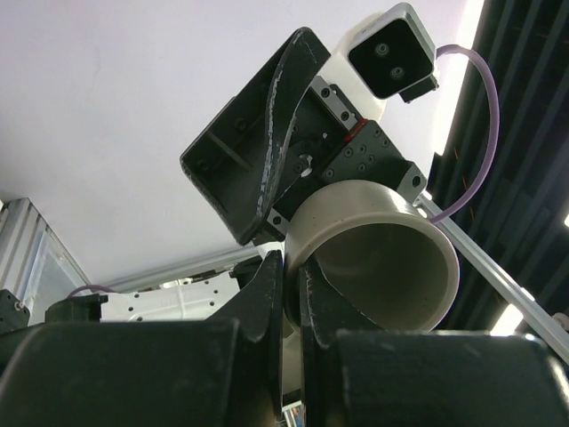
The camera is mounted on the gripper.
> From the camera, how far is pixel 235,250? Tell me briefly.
91.1 centimetres, roughly.
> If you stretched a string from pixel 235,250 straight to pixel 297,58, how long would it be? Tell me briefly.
Approximately 76.8 centimetres.
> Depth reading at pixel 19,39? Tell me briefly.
Approximately 50.3 centimetres.
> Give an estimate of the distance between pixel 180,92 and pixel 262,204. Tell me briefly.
55.9 centimetres
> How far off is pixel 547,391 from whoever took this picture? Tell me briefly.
2.9 centimetres, roughly.
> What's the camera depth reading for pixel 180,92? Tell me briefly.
About 61.8 centimetres from the camera.
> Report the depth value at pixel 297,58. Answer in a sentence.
I'd say 17.8 centimetres.
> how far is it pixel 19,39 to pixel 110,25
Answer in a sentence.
My estimate is 12.8 centimetres.
